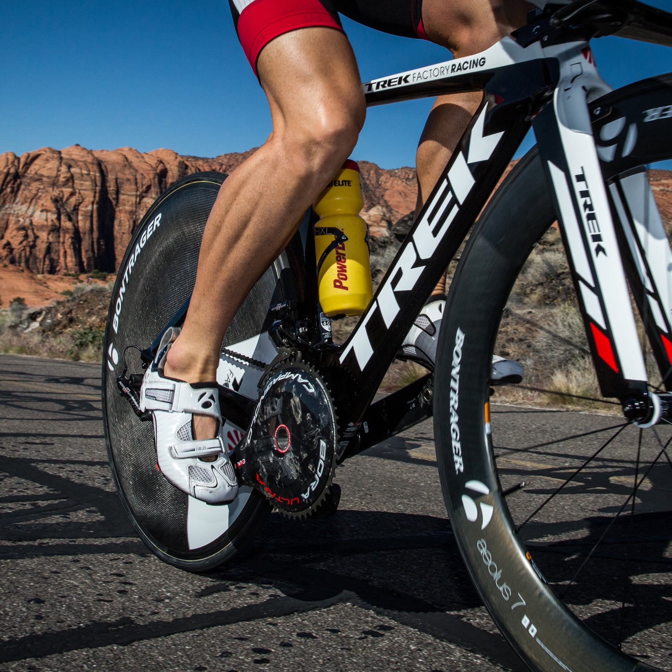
Q1. I'd like the distance from the camera to the yellow water bottle.
A1. roughly 157cm

Q2. Report the point-to-point distance between the down tube @ (432, 246) and the yellow water bottle @ (342, 245).
A2. roughly 19cm

Q3. what is distance of the down tube @ (432, 246) to the camera
A3. roughly 143cm

Q4. Is the point at (167, 306) located more distant from the camera compared to the point at (279, 75)?
A4. yes

